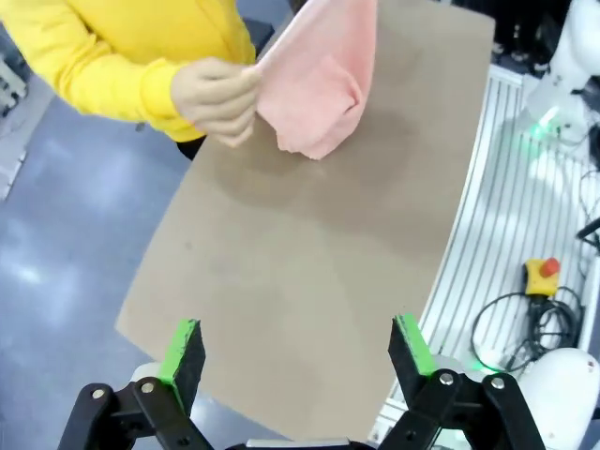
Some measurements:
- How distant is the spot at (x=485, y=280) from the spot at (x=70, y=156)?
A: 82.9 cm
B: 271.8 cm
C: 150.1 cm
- B: 271.8 cm
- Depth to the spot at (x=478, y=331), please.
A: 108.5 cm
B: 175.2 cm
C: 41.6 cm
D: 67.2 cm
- D: 67.2 cm
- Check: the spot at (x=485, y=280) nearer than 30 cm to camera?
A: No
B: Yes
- A: No
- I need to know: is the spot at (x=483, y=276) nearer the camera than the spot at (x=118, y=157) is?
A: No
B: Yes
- B: Yes
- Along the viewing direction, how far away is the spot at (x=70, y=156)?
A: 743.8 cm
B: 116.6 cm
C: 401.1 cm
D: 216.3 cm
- D: 216.3 cm
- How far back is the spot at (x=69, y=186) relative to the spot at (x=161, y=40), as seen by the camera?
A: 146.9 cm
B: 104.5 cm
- A: 146.9 cm
